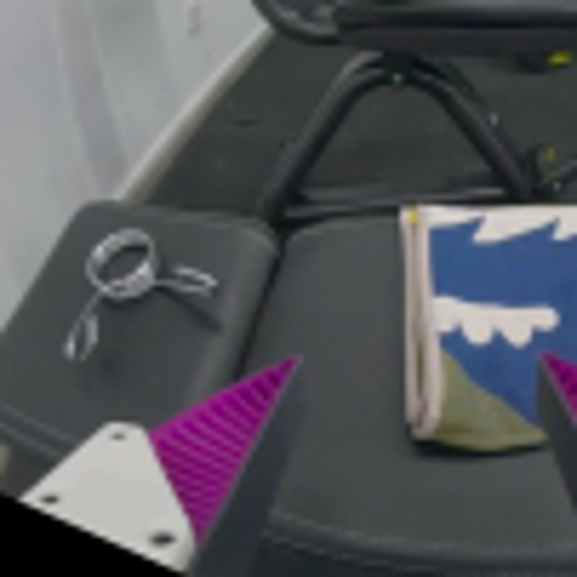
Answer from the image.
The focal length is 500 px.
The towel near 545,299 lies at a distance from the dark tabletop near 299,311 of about 0.17 m.
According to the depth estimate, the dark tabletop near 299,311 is 0.35 m from the camera.
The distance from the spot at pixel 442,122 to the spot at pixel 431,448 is 1.44 m.
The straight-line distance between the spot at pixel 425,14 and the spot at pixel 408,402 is 0.56 m.
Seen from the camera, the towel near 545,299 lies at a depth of 0.30 m.
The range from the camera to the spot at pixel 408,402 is 0.28 m.
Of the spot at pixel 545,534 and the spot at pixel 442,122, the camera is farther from the spot at pixel 442,122.
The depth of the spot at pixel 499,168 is 0.88 m.
